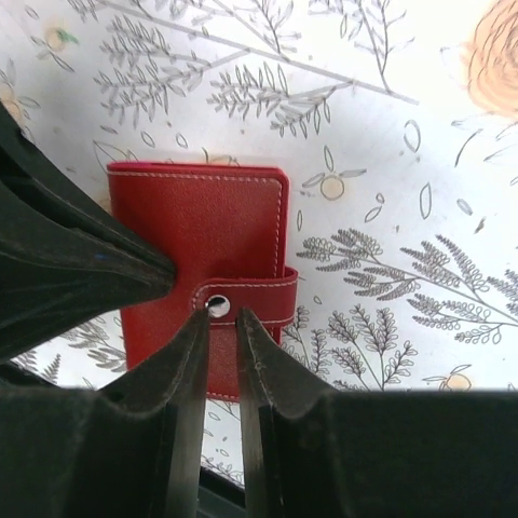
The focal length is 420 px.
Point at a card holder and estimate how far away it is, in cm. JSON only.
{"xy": [217, 218], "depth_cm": 16.6}
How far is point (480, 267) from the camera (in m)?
0.161
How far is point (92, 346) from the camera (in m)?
0.229
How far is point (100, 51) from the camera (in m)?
0.174
